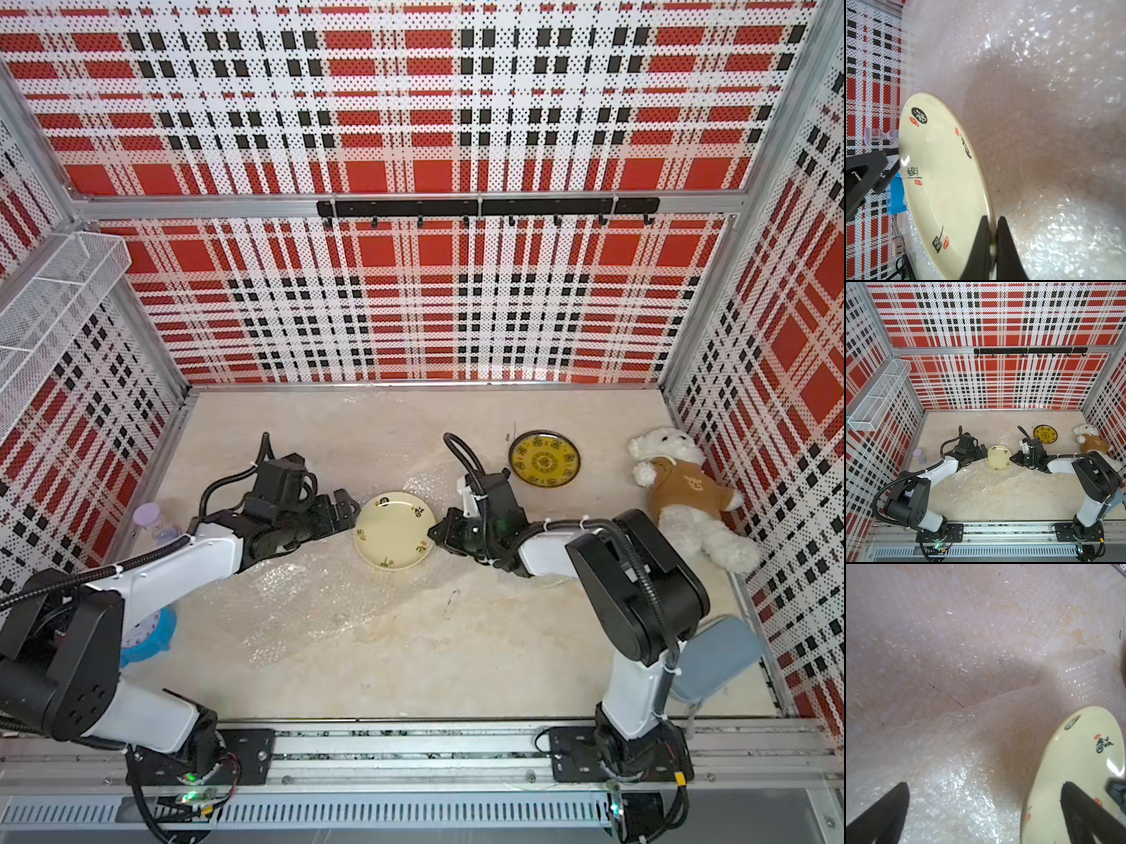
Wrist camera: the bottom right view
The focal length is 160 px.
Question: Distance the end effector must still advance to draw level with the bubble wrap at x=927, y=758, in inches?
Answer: 2 inches.

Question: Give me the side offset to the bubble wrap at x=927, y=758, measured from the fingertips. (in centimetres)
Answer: 5 centimetres to the left.

